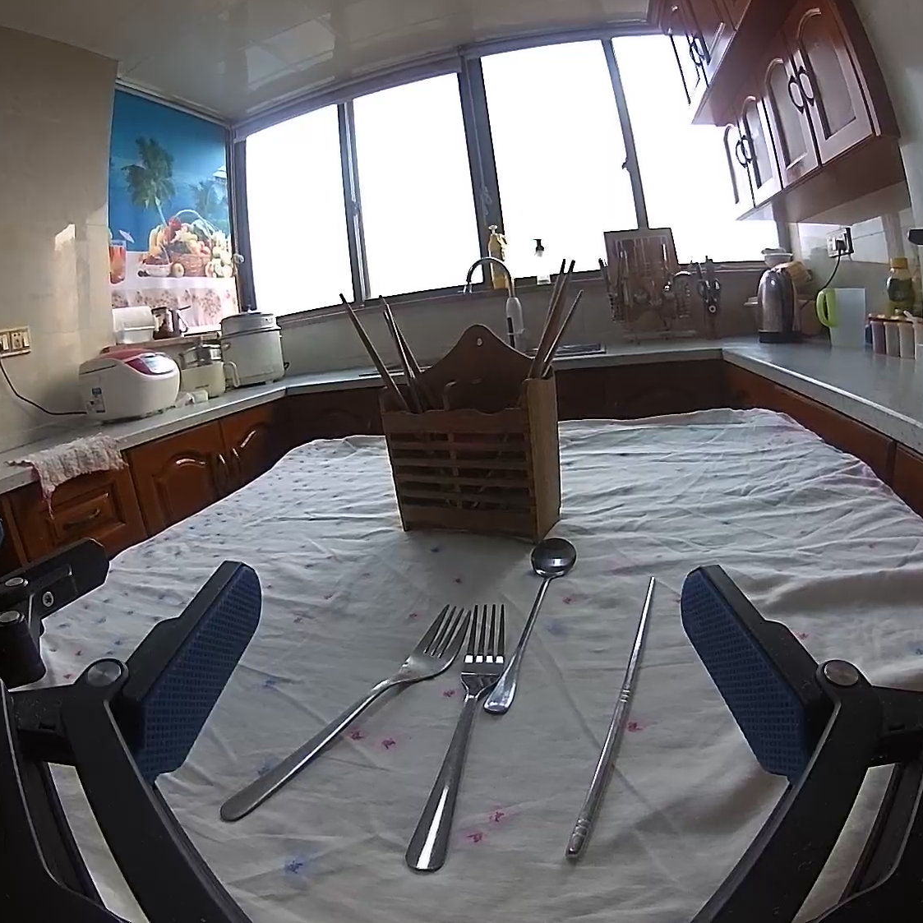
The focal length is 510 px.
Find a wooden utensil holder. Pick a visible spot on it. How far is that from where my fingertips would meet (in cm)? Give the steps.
Where the fingertips would meet: at (472, 557), depth ≈ 12.9 cm
Wooden utensil holder: at (473, 472), depth ≈ 43.6 cm
Ahead = object depth − fingertip depth = 43.6 − 12.9 = 30.7 cm
Right of the fingertips ≈ 0.3 cm
Down from the fingertips ≈ 1.0 cm
Total distance = √(ahead² + right² + down²) = √(30.7² + 0.3² + 1.0²) = 30.7 cm
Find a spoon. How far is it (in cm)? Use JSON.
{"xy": [555, 553], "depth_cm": 37.0}
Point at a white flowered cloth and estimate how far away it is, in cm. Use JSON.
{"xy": [742, 491], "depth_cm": 44.2}
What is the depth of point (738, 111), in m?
1.36
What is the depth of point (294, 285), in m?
2.43
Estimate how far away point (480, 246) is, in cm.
215.1
